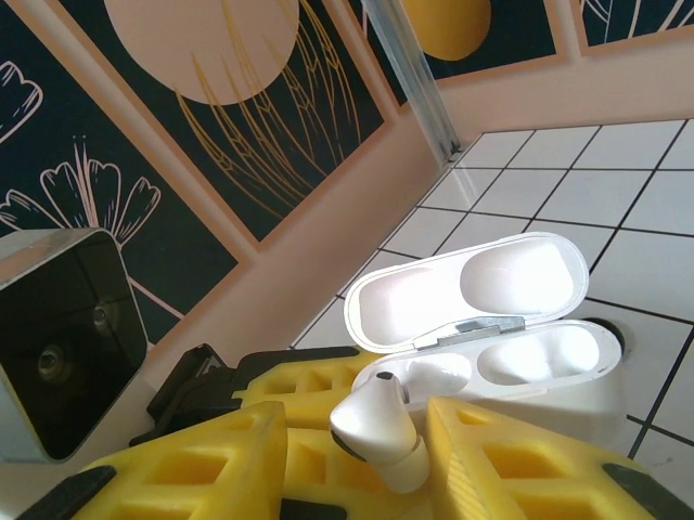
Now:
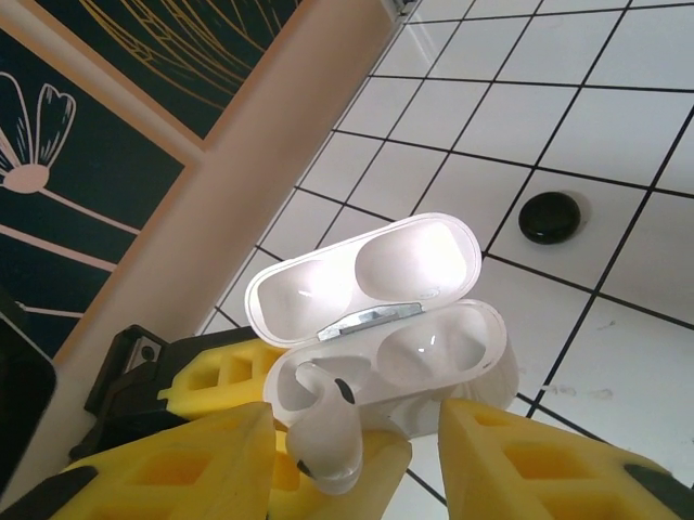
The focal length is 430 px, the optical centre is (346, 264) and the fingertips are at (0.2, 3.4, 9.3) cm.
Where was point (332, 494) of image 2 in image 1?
[402, 492]
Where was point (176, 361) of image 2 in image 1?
[252, 369]
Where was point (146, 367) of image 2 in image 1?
[221, 371]
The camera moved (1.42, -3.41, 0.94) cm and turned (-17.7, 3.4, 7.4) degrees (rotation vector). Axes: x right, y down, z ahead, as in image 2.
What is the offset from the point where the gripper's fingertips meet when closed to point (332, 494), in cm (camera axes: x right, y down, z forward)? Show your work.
In image 1: (402, 492)
Lens distortion: small
Without the rotation = (402, 492) rotated by (17.7, -3.4, -7.4) degrees = (390, 335)
Shift in y = 335 − 494 = -159 px
Pixels from centre = 335 − 264 = 71 px
Depth = (focal length × move down − pixels from centre × move ahead) / shift = (430 × (-3.41) − 71 × 0.94) / (-159) = (-1466.3 − 66.74) / (-159) = -1533.04 / (-159) = 9.6 cm
Right of the camera = (x − centre x) × depth / focal length = (332 − 346) × 9.6 / 430 = -0.3 cm
Down from the camera = (y − centre y) × depth / focal length = (494 − 264) × 9.6 / 430 = 5.1 cm
Offset = (right, down, depth) − fingertips = (-0.3, 5.1, 9.6) − (0.2, 3.4, 9.3) = (-0.5, 1.7, 0.3) cm
Between the fingers? maybe
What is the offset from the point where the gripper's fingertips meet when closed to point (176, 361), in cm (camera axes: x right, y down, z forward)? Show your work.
In image 1: (252, 369)
Lens distortion: small
Without the rotation = (252, 369) rotated by (17.7, -3.4, -7.4) degrees = (234, 248)
Shift in y = 248 − 361 = -113 px
Pixels from centre = 248 − 264 = -16 px
Depth = (focal length × move down − pixels from centre × move ahead) / shift = (430 × (-3.41) − (-16) × 0.94) / (-113) = (-1466.3 − (-15.04)) / (-113) = -1451.26 / (-113) = 12.8 cm
Right of the camera = (x − centre x) × depth / focal length = (176 − 346) × 12.8 / 430 = -5.1 cm
Down from the camera = (y − centre y) × depth / focal length = (361 − 264) × 12.8 / 430 = 2.9 cm
Offset = (right, down, depth) − fingertips = (-5.1, 2.9, 12.8) − (0.2, 3.4, 9.3) = (-5.3, -0.5, 3.5) cm
Between the fingers? no
